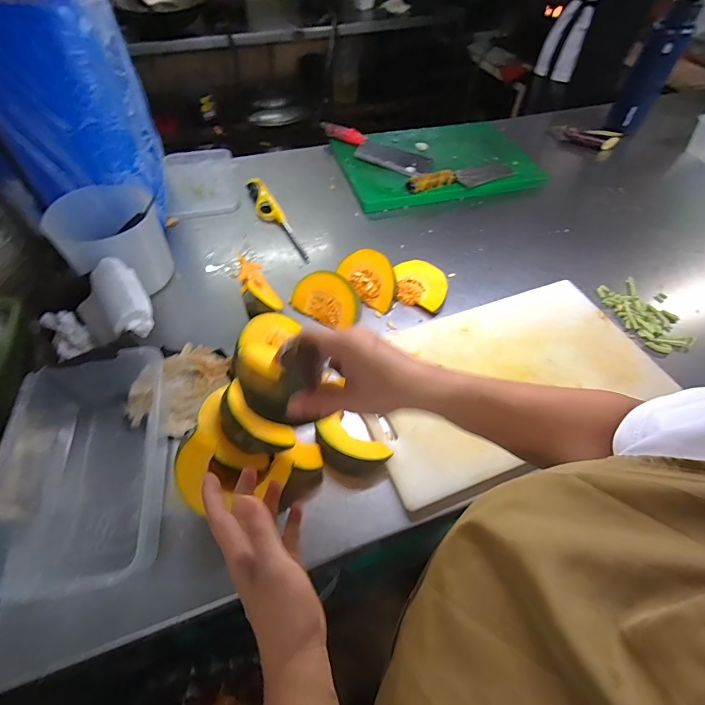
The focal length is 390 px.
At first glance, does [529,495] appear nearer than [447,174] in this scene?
Yes

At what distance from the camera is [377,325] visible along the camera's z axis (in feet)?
2.12

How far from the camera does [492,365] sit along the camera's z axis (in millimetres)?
580

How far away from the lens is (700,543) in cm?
17.5

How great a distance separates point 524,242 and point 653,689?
0.79 metres

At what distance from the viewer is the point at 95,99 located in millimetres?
558

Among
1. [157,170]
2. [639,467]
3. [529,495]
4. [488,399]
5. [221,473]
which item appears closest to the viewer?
[639,467]

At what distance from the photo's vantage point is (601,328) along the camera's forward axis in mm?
633

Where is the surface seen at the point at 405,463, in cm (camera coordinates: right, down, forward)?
(6.7, 14.0, 48.9)

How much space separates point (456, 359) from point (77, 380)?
0.52 metres

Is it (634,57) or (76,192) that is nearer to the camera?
(76,192)

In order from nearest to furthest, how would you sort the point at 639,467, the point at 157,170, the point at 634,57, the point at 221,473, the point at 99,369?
the point at 639,467
the point at 221,473
the point at 99,369
the point at 157,170
the point at 634,57

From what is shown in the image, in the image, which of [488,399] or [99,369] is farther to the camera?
[99,369]

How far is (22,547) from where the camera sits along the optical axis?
41.9cm

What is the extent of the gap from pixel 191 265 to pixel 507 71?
2.49 m

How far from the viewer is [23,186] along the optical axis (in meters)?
0.68

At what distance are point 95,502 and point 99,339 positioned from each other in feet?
0.74

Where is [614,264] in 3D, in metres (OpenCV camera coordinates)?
(0.537, -0.181, 0.794)

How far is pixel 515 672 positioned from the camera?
7.73 inches

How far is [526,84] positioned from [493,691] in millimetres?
2725

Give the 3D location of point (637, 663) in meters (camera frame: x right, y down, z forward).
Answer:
(0.112, 0.122, 0.152)

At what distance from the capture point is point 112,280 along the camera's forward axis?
0.55 meters

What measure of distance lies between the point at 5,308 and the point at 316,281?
566mm
